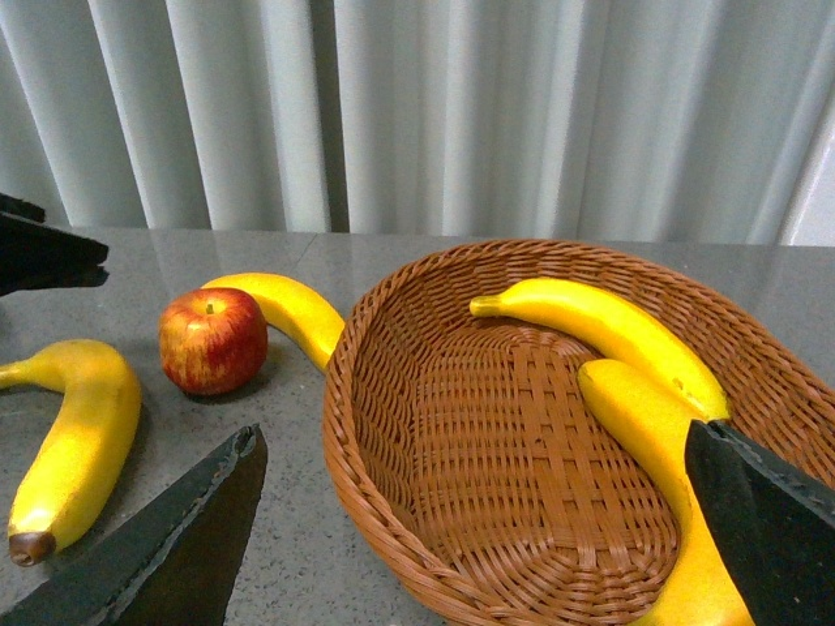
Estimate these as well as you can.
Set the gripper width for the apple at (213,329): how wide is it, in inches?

Close to 2.7 inches.

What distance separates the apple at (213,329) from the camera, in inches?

13.1 inches.

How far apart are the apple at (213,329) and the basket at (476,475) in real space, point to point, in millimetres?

My estimate is 188 millimetres.

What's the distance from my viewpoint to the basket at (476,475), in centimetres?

I'd say 28.3 centimetres.

